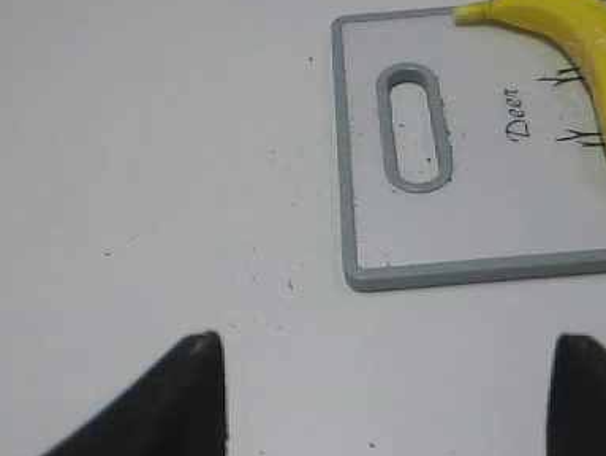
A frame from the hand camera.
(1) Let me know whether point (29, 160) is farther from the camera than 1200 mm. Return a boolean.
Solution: false
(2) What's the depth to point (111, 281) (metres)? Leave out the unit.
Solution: 0.436
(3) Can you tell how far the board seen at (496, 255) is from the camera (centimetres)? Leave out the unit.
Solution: 40.4
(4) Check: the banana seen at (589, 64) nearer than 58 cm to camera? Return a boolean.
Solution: true
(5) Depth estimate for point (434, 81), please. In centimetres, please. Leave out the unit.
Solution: 49.3
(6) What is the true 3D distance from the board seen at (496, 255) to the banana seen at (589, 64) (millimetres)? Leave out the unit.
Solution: 145
